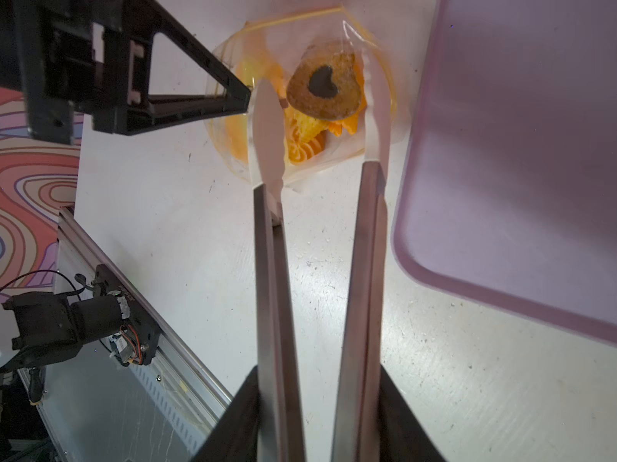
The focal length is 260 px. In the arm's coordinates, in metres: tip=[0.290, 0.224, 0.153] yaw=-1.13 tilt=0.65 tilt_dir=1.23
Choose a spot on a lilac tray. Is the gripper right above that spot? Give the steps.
Lilac tray: pixel (549, 222)
Spot straight below the gripper: (323, 378)
Gap right in the image ≈ 0.094 m
Gap up in the image ≈ 0.055 m
Image right, in the arm's axes = (cos(yaw), sin(yaw)) = (cos(-1.13), sin(-1.13)) = (0.427, -0.904)
Image up, in the arm's axes = (-sin(yaw), cos(yaw)) = (0.904, 0.427)
Move = gap right × image right + gap up × image up = 0.094 × (0.427, -0.904) + 0.055 × (0.904, 0.427) = (0.090, -0.061) m
Target = tip + move = (0.290, 0.224) + (0.090, -0.061) = (0.380, 0.163) m
Distance to move = √(0.090² + (-0.061)²) = 0.109 m
Lined up (within 0.02 m)? 0.109 ≥ 0.02, so no
